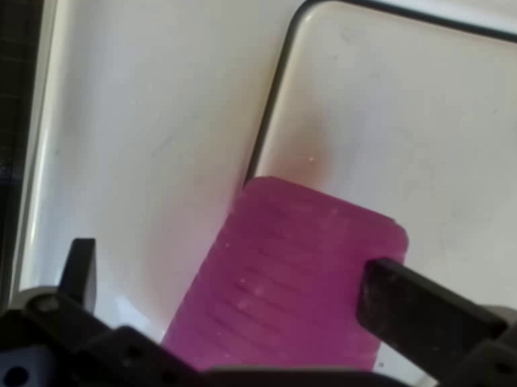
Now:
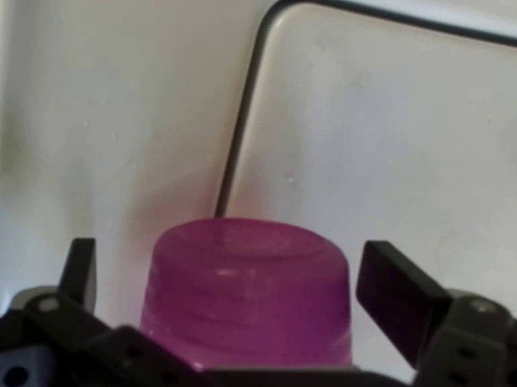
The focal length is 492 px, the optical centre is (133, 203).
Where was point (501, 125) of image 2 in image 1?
[508, 115]
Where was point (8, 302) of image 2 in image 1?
[60, 259]
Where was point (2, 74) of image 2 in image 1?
[65, 59]
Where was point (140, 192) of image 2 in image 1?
[178, 166]
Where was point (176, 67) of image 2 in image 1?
[215, 56]
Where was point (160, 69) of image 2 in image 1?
[201, 57]
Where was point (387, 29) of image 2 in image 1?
[406, 25]
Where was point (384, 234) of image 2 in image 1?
[395, 212]
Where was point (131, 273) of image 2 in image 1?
[166, 238]
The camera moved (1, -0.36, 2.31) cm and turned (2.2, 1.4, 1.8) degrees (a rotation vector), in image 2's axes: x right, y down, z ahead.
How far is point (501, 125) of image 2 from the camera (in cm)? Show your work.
Same point in image 1: (508, 115)
Lens distortion: small
Without the rotation = (508, 115) rotated by (-2.2, -1.4, -1.8) degrees = (484, 125)
Parallax in x = 484 - 501 = -17 px
Pixels from centre = 484 - 133 = 351 px
Depth = (focal length × move right - pixels from centre × move ahead) / parallax = (492 × 1 - 351 × 2.31) / (-17) = (492 - 810.81) / (-17) = -318.81 / (-17) = 18.8 cm
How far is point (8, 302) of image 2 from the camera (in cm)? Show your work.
Same point in image 1: (60, 259)
Lens distortion: small
Without the rotation = (60, 259) rotated by (-2.2, -1.4, -1.8) degrees = (49, 281)
Parallax in x = 49 - 8 = 41 px
Pixels from centre = 49 - 133 = -84 px
Depth = (focal length × move right - pixels from centre × move ahead) / parallax = (492 × 1 - (-84) × 2.31) / 41 = (492 - (-194.04)) / 41 = 686.04 / 41 = 16.7 cm
